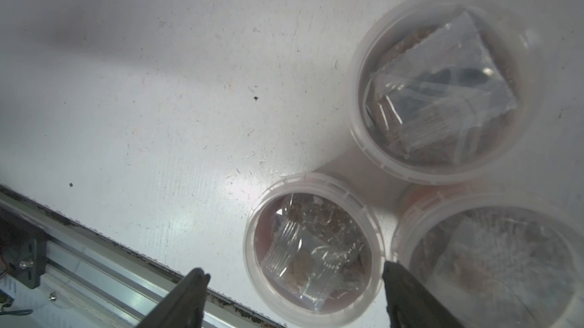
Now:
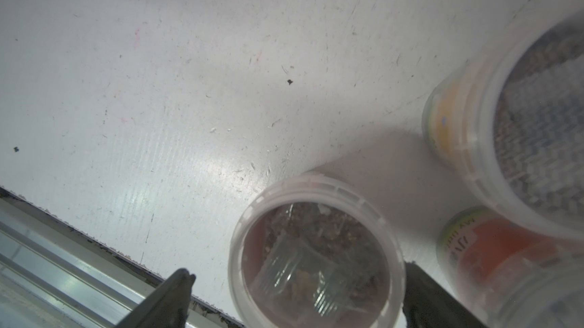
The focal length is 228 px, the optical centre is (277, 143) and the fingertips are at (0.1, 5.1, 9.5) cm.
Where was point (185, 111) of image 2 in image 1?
[183, 135]
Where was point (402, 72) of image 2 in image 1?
[341, 74]
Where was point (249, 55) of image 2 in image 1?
[223, 83]
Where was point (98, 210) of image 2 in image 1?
[130, 224]
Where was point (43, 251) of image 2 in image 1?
[96, 264]
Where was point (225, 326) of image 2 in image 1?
[239, 315]
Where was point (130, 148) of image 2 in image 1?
[147, 171]
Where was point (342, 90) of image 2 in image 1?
[296, 97]
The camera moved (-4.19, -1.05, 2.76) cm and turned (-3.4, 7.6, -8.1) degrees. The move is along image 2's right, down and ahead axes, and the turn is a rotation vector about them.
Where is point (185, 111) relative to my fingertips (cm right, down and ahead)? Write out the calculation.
Same point in image 1: (183, 135)
Lens distortion: small
With the camera's turn undone = (183, 135) rotated by (3.4, -7.6, 8.1) degrees = (148, 104)
Parallax in x = 148 − 185 = -37 px
Pixels from centre = 148 − 277 = -129 px
Depth = (focal length × move right − pixels from centre × move ahead) / parallax = (228 × (-4.19) − (-129) × 2.76) / (-37) = (-955.32 − (-356.04)) / (-37) = -599.28 / (-37) = 16.2 cm
Right of the camera = (x − centre x) × depth / focal length = (185 − 277) × 16.2 / 228 = -6.5 cm
Down from the camera = (y − centre y) × depth / focal length = (111 − 143) × 16.2 / 228 = -2.3 cm
From the fingertips = (right, down, depth) − fingertips = (-6.5, -2.3, 16.2) − (0.1, 5.1, 9.5) = (-6.6, -7.4, 6.7) cm
Between the fingers? no
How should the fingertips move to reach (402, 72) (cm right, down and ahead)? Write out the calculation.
Same point in image 1: (341, 74)
Lens distortion: small
With the camera's turn undone = (341, 74) rotated by (3.4, -7.6, 8.1) degrees = (320, 69)
Parallax in x = 320 − 402 = -82 px
Pixels from centre = 320 − 277 = 43 px
Depth = (focal length × move right − pixels from centre × move ahead) / parallax = (228 × (-4.19) − 43 × 2.76) / (-82) = (-955.32 − 118.68) / (-82) = -1074 / (-82) = 13.1 cm
Right of the camera ≈ 7.2 cm
Down from the camera ≈ -3.8 cm
From the fingertips = (right, down, depth) − fingertips = (7.2, -3.8, 13.1) − (0.1, 5.1, 9.5) = (7.1, -8.9, 3.6) cm
Between the fingers? no
